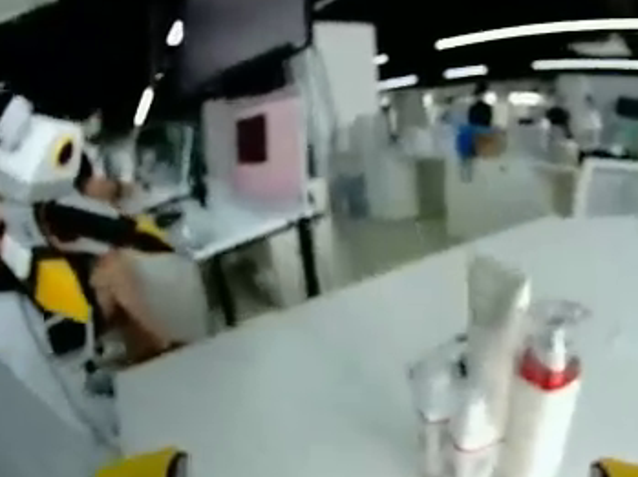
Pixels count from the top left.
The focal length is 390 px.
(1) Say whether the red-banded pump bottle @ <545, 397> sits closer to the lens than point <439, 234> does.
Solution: yes
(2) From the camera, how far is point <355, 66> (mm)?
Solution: 4422
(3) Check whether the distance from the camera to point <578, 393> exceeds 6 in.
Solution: yes
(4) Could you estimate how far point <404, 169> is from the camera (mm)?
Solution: 3792
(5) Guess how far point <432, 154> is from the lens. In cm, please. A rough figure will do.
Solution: 325
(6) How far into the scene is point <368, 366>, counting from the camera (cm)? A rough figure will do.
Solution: 46
